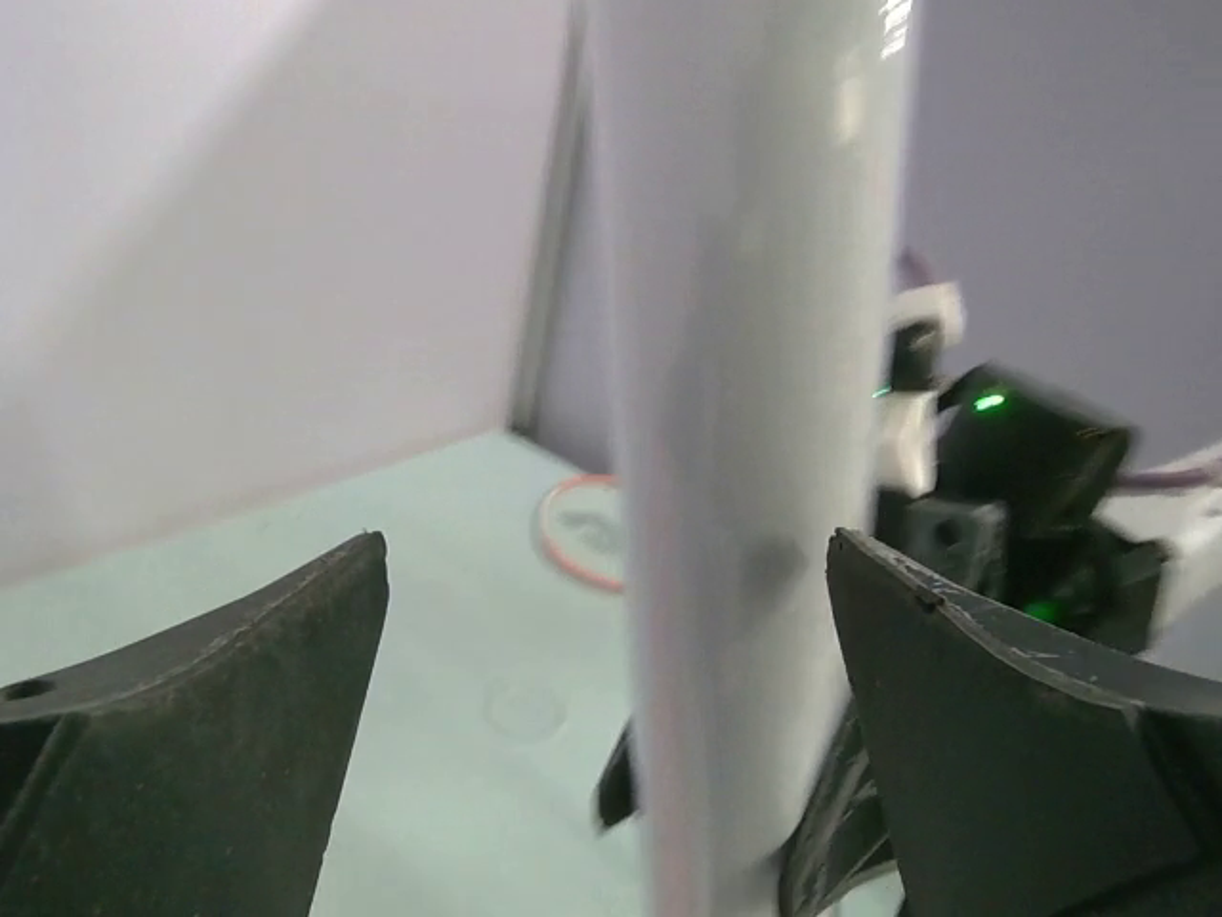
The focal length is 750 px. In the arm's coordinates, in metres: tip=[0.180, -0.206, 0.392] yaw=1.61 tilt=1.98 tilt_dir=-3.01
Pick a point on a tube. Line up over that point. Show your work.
Tube: at (753, 119)
Spot straight below the gripper: below the picture
Offset right in the picture ~ 0.011 m
Offset up in the picture ~ 0.013 m
Picture right, in the arm's axes = (cos(yaw), sin(yaw)) = (cos(1.61), sin(1.61)) = (-0.039, 0.999)
Picture up, in the arm's axes = (-sin(yaw), cos(yaw)) = (-0.999, -0.039)
Move = offset right * picture right + offset up * picture up = 0.011 * (-0.039, 0.999) + 0.013 * (-0.999, -0.039) = (-0.013, 0.010) m
New position = tip + move = (0.180, -0.206) + (-0.013, 0.010) = (0.167, -0.196) m
Length of the move = sqrt((-0.013)**2 + 0.010**2) = 0.016 m
Lined up already (within 0.02 m)? 0.016 < 0.02, so yes
